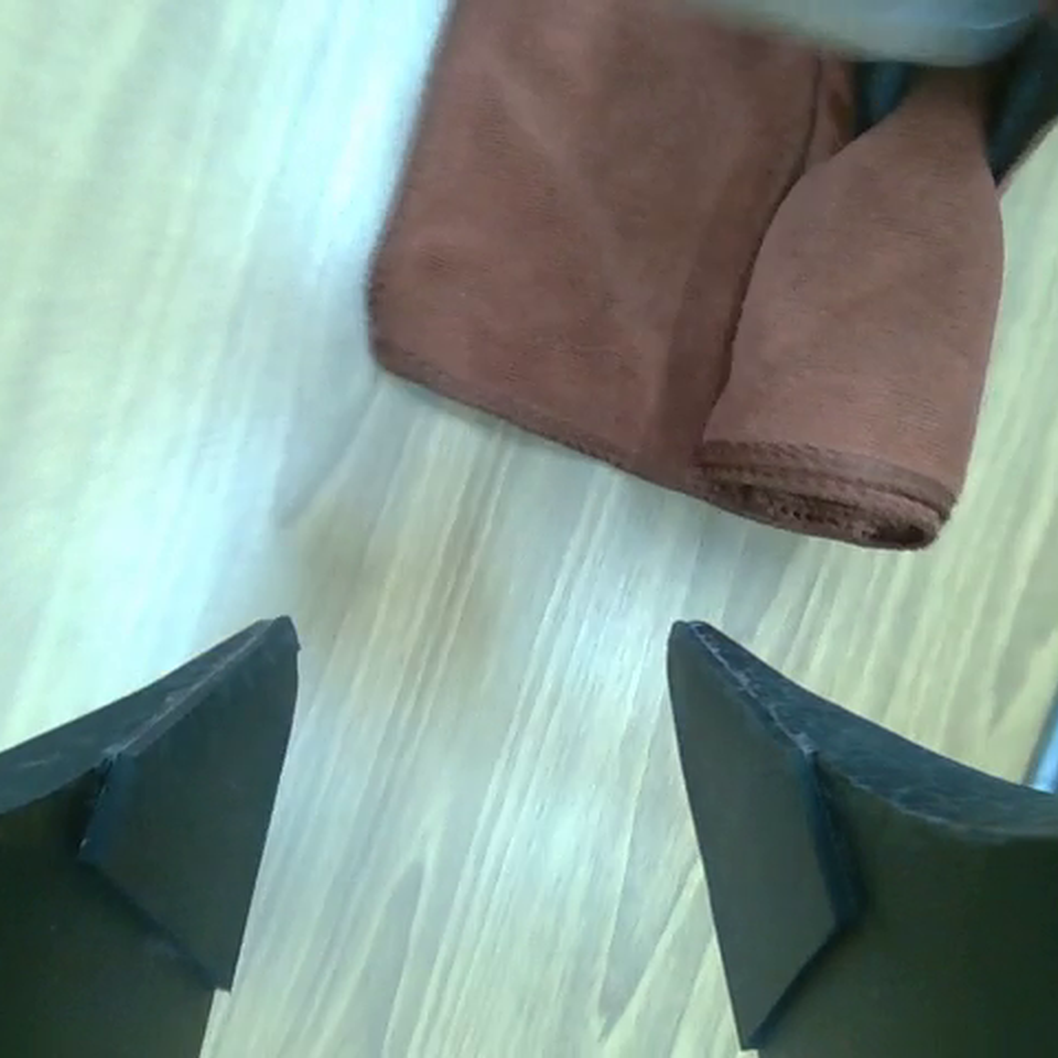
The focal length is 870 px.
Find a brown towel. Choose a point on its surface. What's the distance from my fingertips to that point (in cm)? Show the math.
Where the fingertips would meet: pixel (481, 635), depth ≈ 14.9 cm
Brown towel: pixel (649, 258), depth ≈ 25.0 cm
Forward = object depth − fingertip depth = 25.0 − 14.9 = 10.1 cm
Right of the fingertips ≈ 4.5 cm
Down from the fingertips ≈ -9.8 cm
Total distance = √(forward² + right² + down²) = √(10.1² + 4.5² + (-9.8)²) = 14.8 cm
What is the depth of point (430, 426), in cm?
24.9
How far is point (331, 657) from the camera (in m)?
0.250
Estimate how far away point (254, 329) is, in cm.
24.1
